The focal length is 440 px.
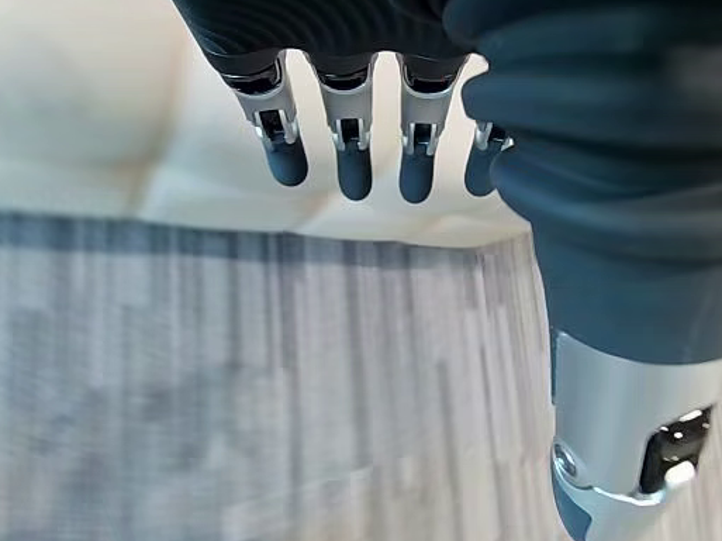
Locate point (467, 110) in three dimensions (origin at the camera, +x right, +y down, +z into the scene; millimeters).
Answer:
(17, -25, 69)

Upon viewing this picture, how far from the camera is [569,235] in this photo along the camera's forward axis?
58 mm

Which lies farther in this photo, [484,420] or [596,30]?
[484,420]

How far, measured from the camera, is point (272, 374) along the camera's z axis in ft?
2.134

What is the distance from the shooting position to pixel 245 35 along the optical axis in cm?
9.2

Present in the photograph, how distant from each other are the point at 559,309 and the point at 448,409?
81.9 cm

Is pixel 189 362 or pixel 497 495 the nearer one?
pixel 189 362

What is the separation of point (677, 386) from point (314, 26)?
8.8cm

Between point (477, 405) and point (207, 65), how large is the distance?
785mm

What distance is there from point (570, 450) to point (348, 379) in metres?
0.665

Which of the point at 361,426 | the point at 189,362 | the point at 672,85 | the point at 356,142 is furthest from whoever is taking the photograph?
the point at 361,426

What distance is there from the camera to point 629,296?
0.055 meters

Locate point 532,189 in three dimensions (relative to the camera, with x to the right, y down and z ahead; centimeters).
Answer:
(2.4, -1.2, 6.2)

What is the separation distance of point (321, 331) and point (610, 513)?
2.113 feet

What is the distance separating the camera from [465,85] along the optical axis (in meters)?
0.067

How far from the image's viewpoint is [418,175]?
185 millimetres

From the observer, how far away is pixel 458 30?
0.204 feet

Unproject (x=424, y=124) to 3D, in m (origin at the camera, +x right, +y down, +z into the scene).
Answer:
(0.023, -0.053, 0.158)

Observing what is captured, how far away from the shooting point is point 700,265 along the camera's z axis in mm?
50

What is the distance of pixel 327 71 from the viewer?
0.135m

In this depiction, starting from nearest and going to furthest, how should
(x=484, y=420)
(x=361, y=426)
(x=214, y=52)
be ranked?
(x=214, y=52) < (x=361, y=426) < (x=484, y=420)

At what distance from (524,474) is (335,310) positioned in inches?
21.99

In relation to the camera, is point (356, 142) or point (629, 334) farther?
point (356, 142)
